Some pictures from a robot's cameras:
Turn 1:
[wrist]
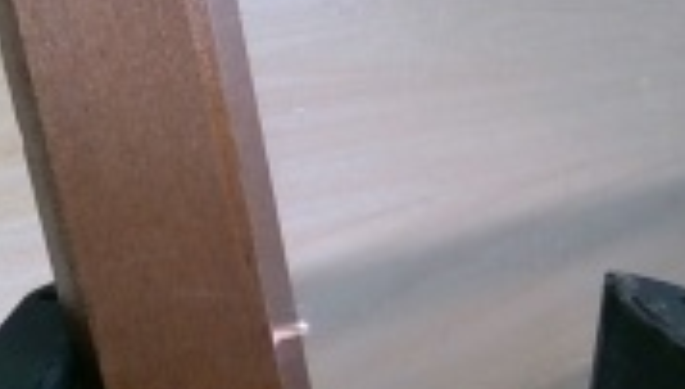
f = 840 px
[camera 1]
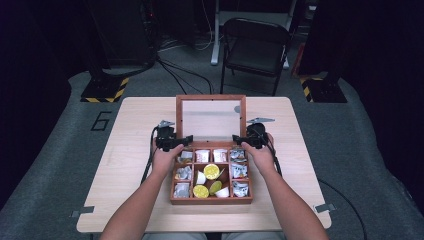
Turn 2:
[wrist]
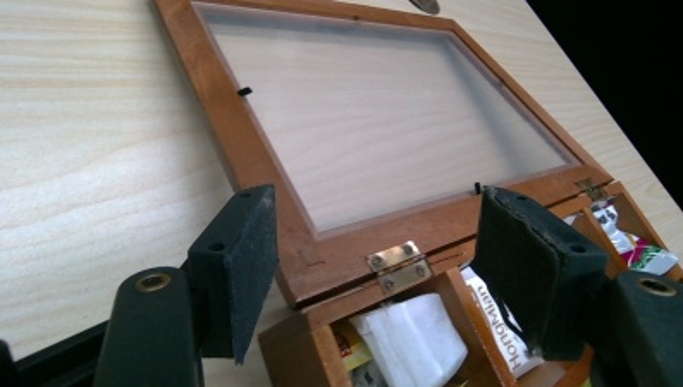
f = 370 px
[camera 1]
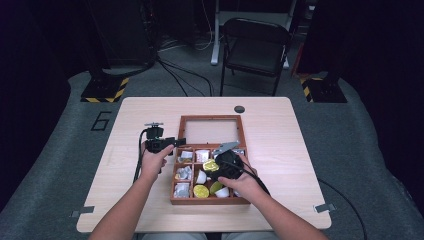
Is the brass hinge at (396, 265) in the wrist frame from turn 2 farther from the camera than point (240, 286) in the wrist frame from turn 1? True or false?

True.

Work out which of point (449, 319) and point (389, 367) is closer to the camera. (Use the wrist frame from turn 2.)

point (389, 367)

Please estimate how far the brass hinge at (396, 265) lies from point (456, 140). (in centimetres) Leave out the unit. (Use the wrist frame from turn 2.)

17.4

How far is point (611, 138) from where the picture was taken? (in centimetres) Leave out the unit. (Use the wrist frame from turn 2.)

43.1

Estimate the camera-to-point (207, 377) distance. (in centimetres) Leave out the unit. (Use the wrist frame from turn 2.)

13.6

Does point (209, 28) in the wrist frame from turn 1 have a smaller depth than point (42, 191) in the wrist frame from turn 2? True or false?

True.

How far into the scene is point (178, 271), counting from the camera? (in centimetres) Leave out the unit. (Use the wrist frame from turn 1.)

7.6

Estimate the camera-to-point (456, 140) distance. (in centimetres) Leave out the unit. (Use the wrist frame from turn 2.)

28.3

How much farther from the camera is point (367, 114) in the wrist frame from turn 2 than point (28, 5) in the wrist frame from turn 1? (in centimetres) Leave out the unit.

17.5

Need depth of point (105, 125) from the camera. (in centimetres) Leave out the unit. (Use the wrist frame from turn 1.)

7.5

